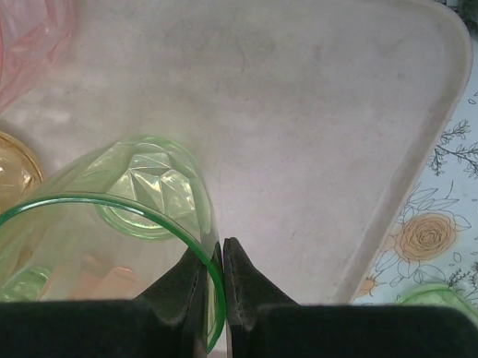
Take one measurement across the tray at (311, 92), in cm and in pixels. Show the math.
Actual size ≈ 20.8 cm
Edges: (75, 2), (415, 177)
Apparent size = sqrt((415 - 75)^2 + (177 - 2)^2) = 382 px
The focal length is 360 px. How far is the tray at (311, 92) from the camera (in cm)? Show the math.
Depth = focal length * actual size / apparent size = 360 * 20.8 / 382 = 19.6 cm
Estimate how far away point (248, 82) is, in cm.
19.3
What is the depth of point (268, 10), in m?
0.177
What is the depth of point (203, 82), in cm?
19.3
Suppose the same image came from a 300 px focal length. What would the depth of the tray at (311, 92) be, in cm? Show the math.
Depth = focal length * actual size / apparent size = 300 * 20.8 / 382 = 16.3 cm
